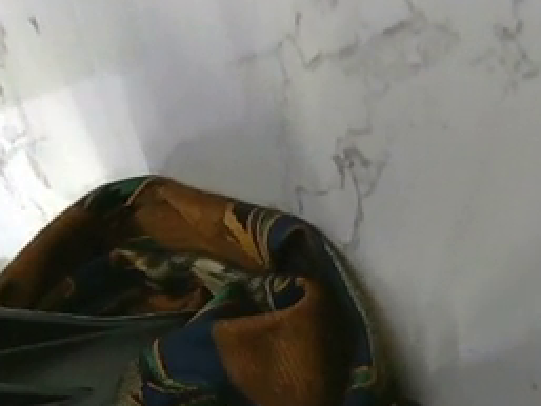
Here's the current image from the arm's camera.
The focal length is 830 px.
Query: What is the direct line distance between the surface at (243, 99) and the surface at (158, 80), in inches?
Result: Straight line: 1.2 in.
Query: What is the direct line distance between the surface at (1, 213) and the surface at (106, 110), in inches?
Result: Straight line: 8.3 in.
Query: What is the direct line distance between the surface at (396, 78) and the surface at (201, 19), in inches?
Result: Straight line: 1.7 in.
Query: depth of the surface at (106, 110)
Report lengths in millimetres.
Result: Maybe 193 mm.
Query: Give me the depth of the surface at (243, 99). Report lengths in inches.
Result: Around 5.4 in.
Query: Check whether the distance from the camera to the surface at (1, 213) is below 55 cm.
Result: Yes.
